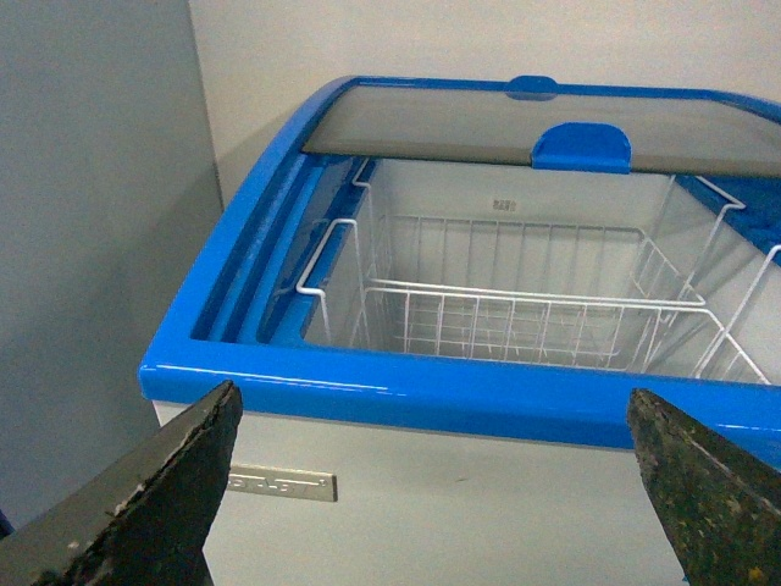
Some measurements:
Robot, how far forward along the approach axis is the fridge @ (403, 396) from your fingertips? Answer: 9.7 cm
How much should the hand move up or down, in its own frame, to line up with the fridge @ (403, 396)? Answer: down: 8.3 cm
